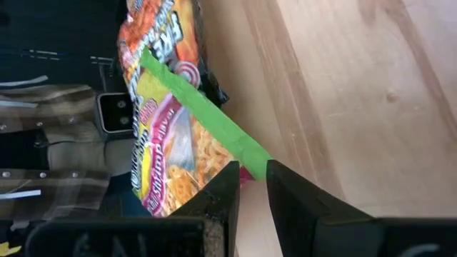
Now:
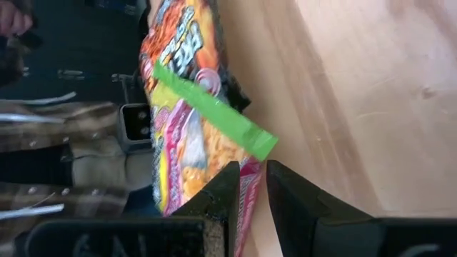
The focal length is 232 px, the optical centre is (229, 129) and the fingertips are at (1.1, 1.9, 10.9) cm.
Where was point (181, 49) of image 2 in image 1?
[161, 40]
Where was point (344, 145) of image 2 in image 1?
[316, 143]
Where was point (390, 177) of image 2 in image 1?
[355, 173]
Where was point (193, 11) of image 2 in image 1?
[173, 2]
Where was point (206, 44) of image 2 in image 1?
[185, 36]
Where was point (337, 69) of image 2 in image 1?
[312, 69]
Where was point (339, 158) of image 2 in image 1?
[311, 154]
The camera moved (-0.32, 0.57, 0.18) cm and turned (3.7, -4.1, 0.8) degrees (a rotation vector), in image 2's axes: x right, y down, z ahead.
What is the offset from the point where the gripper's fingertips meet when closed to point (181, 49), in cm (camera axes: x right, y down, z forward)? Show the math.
Same point in image 1: (161, 40)
Lens distortion: small
With the camera's turn undone = (161, 40) rotated by (-3.7, 4.1, -0.8) degrees = (179, 59)
Parallax in y = 59 - 49 = 10 px
Pixels from centre = 59 - 129 = -70 px
Depth = (focal length * move down - pixels from centre * move ahead) / parallax = (232 * 0.57 - (-70) * 0.18) / 10 = (132.24 - (-12.6)) / 10 = 144.84 / 10 = 14.5 cm
Right of the camera = (x - centre x) * depth / focal length = (181 - 229) * 14.5 / 232 = -3.0 cm
Down from the camera = (y - centre y) * depth / focal length = (49 - 129) * 14.5 / 232 = -5.0 cm
From the fingertips = (right, down, depth) - fingertips = (-3.0, -5.0, 14.5) - (1.1, 1.9, 10.9) = (-4.1, -6.9, 3.6) cm
Would closing now pinch that exact spot? no
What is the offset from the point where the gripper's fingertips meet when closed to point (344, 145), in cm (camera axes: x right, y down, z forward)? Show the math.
Same point in image 1: (316, 143)
Lens distortion: small
With the camera's turn undone = (316, 143) rotated by (-3.7, 4.1, -0.8) degrees = (336, 157)
Parallax in y = 157 - 145 = 12 px
Pixels from centre = 157 - 129 = 28 px
Depth = (focal length * move down - pixels from centre * move ahead) / parallax = (232 * 0.57 - 28 * 0.18) / 12 = (132.24 - 5.04) / 12 = 127.2 / 12 = 10.6 cm
Right of the camera = (x - centre x) * depth / focal length = (344 - 229) * 10.6 / 232 = 5.3 cm
Down from the camera = (y - centre y) * depth / focal length = (145 - 129) * 10.6 / 232 = 0.7 cm
From the fingertips = (right, down, depth) - fingertips = (5.3, 0.7, 10.6) - (1.1, 1.9, 10.9) = (4.2, -1.2, -0.3) cm
Would closing now pinch that exact spot? maybe
